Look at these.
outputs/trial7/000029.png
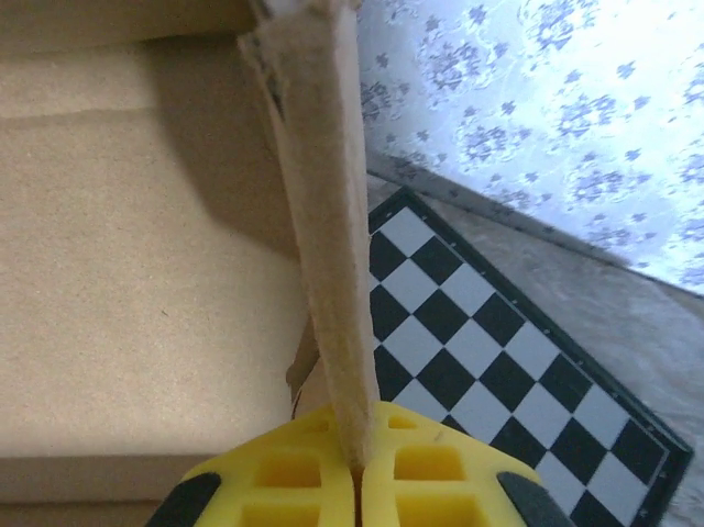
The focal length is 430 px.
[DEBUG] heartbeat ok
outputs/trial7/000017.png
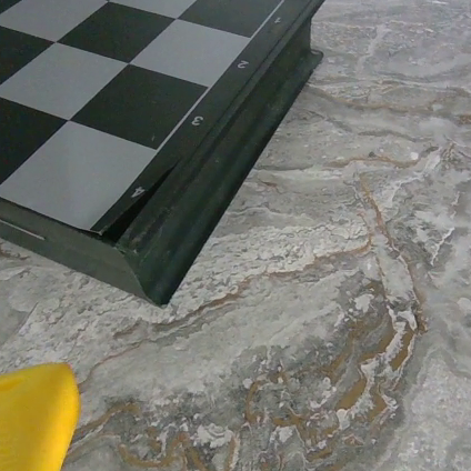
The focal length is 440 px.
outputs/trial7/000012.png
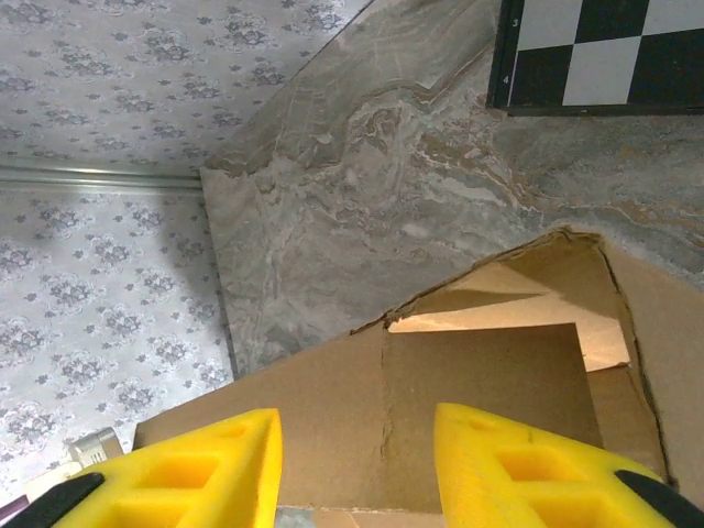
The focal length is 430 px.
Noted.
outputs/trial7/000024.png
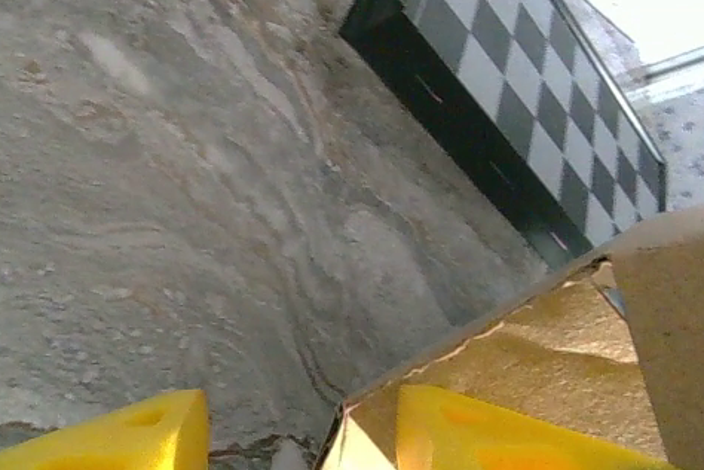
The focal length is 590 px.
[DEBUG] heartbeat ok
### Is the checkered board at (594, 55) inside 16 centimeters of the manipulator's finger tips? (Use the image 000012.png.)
No.

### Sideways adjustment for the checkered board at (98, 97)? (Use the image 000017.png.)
Left 7.7 centimeters.

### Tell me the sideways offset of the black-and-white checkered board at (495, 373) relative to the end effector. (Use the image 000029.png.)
Right 12.4 centimeters.

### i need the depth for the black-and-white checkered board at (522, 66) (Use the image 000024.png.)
~38.4 centimeters.

